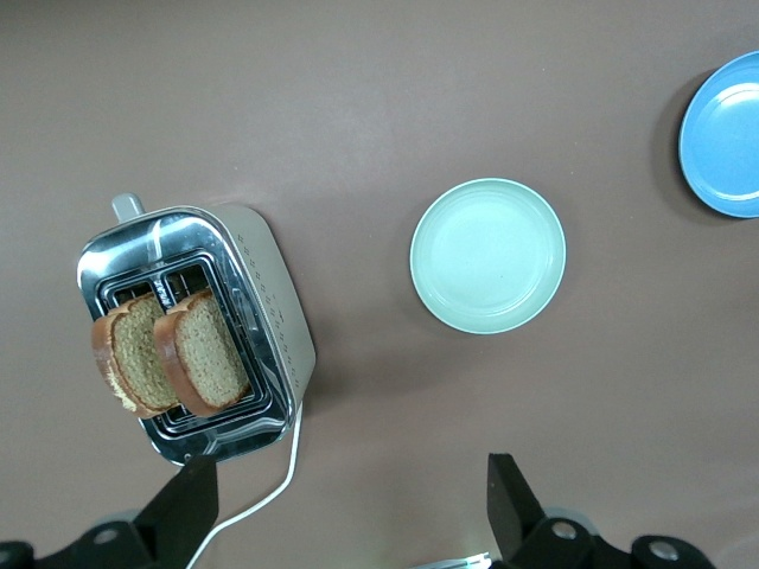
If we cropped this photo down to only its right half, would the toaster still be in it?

No

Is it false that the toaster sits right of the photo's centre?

Yes

